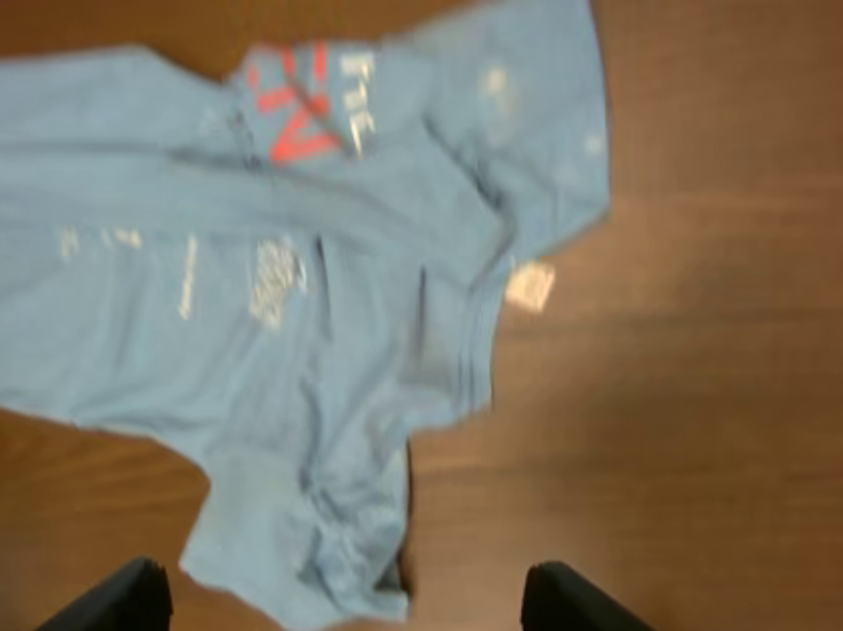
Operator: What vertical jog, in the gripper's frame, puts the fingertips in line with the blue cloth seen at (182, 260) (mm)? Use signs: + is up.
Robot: -65
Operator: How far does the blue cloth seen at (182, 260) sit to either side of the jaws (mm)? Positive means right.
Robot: -124
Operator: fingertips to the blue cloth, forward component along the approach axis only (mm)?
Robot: 400
